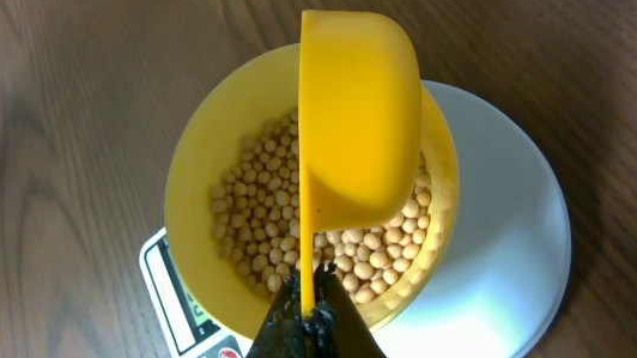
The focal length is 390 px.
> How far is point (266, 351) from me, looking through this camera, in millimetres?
66
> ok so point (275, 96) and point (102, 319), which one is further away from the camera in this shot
point (102, 319)
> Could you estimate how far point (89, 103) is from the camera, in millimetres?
316
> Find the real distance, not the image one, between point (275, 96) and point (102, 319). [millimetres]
204
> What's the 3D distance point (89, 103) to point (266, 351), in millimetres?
325
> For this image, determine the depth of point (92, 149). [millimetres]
303
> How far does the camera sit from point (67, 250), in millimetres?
286
